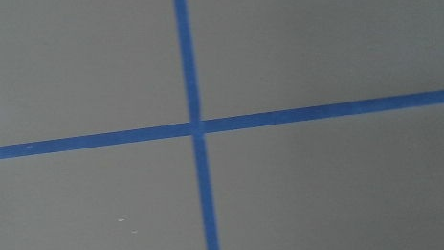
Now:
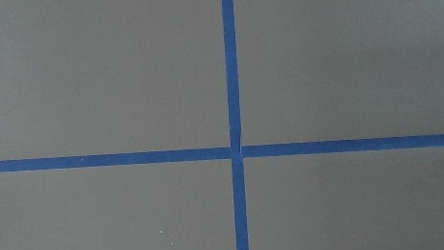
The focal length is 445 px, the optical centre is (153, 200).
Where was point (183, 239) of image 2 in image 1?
[145, 227]
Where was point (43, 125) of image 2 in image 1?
out of view
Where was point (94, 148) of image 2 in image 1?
[41, 134]
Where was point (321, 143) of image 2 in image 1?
[289, 111]
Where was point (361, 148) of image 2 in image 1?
[333, 114]
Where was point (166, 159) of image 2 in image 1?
[121, 141]
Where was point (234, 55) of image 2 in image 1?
[188, 18]
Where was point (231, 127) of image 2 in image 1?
[189, 101]
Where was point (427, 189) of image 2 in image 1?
[407, 154]
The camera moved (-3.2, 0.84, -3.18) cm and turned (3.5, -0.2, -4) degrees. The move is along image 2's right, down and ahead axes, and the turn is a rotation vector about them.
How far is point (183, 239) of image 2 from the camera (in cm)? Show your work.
In image 1: (145, 227)
Lens distortion: small
With the camera's turn undone = (145, 227) rotated by (-3.5, 0.2, 4) degrees = (144, 254)
Disparity in x = 144 - 183 = -39 px
Pixels from centre = 144 - 153 = -9 px
Depth = (focal length · move right - pixels from centre · move ahead) / disparity = (445 · (-3.2) - (-9) · (-3.18)) / (-39) = (-1424 - 28.62) / (-39) = -1452.62 / (-39) = 37.2 cm
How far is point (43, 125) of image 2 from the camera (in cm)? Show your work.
In image 1: out of view, so can't triangulate
Depth ≈ 38.6 cm
